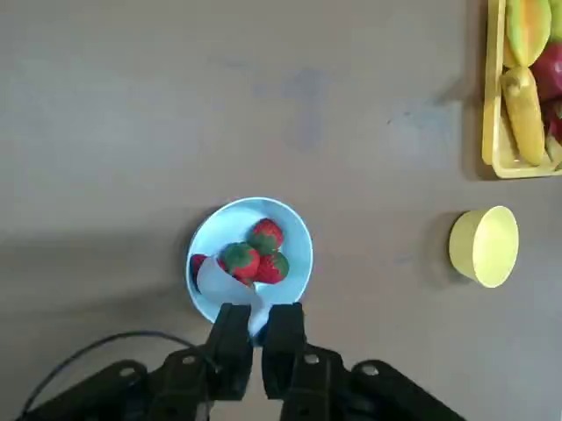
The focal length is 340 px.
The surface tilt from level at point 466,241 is 72 degrees.
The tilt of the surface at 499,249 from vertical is 50 degrees.
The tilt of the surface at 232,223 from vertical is 84 degrees.
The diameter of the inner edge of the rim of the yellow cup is 11.1 cm.
